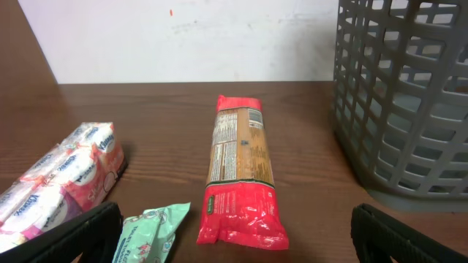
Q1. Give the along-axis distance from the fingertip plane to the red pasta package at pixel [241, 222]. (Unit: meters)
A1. That'd be 0.108 m.

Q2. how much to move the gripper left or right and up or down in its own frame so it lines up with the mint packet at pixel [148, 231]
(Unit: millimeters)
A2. In the gripper's frame, pointing the fingers straight at the mint packet at pixel [148, 231] calls for a shift of 79 mm to the left and 105 mm down.

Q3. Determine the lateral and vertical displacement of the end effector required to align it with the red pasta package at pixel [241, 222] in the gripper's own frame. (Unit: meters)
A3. You'd move 0.007 m to the right and 0.119 m down.

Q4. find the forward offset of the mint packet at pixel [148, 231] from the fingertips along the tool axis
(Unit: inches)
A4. Estimated 3.3 in.

